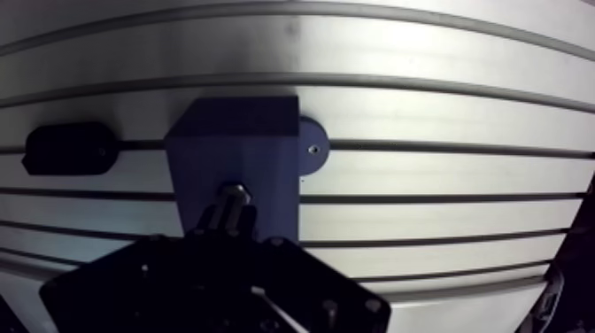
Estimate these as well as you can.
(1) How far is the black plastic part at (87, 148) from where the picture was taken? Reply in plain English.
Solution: It's about 9.6 in away.
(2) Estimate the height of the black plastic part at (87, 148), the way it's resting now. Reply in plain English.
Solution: I'd say 0.7 in.
